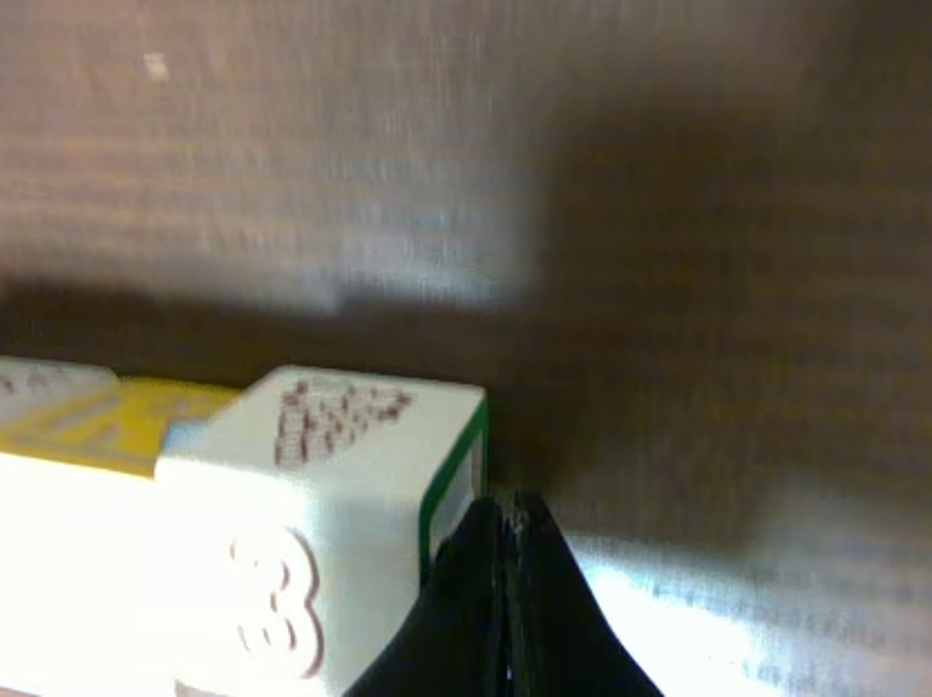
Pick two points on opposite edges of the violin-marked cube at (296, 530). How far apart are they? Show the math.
Actual span ≈ 3.2 cm
Edges: (170, 530), (450, 530)
Span in the image = 450 - 170 = 280 px
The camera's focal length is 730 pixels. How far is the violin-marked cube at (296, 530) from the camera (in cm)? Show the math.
Depth = focal length · actual span / span in the image = 730 · 3.2 / 280 = 8.3 cm
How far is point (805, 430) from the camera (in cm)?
9.1
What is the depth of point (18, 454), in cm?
8.8
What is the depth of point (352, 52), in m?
0.10
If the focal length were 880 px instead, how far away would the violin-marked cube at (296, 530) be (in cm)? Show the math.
Depth = focal length · actual span / span in the image = 880 · 3.2 / 280 = 10.1 cm
